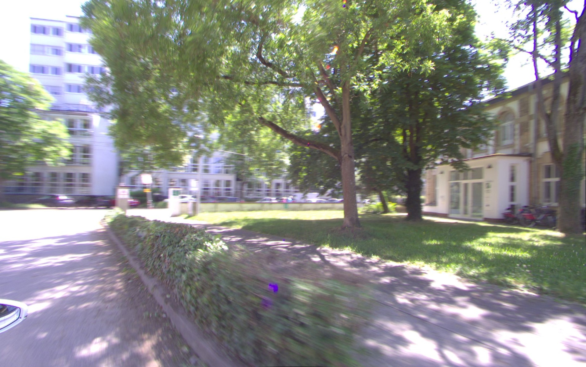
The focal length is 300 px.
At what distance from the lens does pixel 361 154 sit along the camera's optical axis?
16.5 metres

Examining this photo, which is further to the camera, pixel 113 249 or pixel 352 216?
pixel 352 216

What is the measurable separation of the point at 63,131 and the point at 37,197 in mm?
10271

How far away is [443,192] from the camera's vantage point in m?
21.9

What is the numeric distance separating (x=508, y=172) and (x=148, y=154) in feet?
129

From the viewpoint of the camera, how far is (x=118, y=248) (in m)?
8.00

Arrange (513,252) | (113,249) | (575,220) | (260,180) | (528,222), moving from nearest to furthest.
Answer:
(513,252), (113,249), (575,220), (528,222), (260,180)

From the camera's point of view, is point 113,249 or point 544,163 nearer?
point 113,249

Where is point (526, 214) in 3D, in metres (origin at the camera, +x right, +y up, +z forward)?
(11.54, -1.22, 14.86)

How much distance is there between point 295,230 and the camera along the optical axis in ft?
33.8

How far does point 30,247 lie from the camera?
840cm

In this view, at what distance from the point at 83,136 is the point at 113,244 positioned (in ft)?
129

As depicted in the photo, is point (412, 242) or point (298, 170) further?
point (298, 170)

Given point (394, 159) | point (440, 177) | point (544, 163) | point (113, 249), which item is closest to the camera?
point (113, 249)

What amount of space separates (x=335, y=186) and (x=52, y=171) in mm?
42089

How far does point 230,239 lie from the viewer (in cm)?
855

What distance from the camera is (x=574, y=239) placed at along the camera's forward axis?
8770 millimetres

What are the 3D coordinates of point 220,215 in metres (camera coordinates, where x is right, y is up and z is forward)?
(-4.45, -1.56, 18.36)

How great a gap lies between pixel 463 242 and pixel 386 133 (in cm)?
732

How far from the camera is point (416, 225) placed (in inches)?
521

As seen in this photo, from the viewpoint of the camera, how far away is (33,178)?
38745mm

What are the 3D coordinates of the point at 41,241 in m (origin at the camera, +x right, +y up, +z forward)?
(-7.91, -1.58, 9.42)

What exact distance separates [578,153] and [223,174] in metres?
46.7
